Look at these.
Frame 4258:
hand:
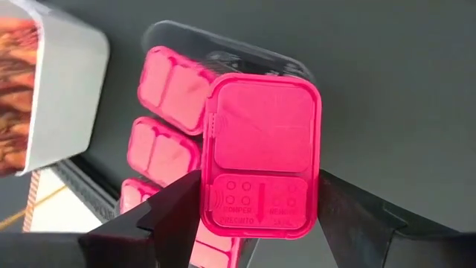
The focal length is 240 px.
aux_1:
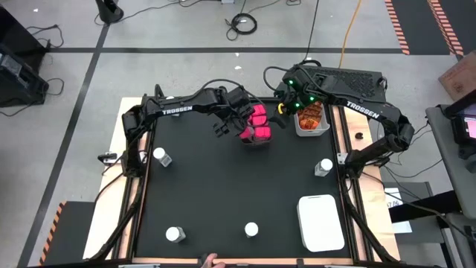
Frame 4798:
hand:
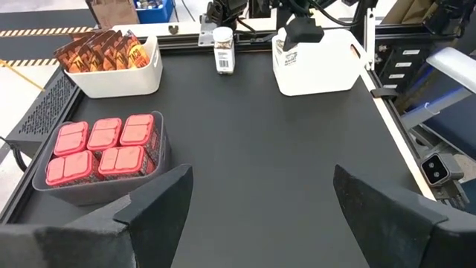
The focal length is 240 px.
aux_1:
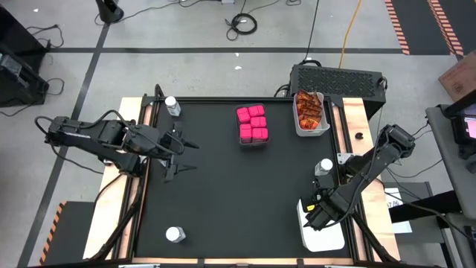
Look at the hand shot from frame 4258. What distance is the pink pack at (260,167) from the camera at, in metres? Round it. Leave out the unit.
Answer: 0.09
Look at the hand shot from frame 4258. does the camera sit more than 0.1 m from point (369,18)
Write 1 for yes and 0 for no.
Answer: 1
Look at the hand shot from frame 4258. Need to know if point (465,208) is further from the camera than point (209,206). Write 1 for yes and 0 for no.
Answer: 1
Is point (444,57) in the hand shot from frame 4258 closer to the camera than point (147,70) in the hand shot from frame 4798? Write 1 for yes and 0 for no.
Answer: 1
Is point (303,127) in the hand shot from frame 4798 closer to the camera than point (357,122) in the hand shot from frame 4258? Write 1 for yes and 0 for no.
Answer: 0
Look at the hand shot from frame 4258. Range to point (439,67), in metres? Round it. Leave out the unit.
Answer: 0.18
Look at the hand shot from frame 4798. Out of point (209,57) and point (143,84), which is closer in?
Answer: point (143,84)
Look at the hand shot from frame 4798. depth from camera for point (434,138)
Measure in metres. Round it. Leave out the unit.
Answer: 0.92
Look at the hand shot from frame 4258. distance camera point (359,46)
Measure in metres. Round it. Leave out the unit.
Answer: 0.20
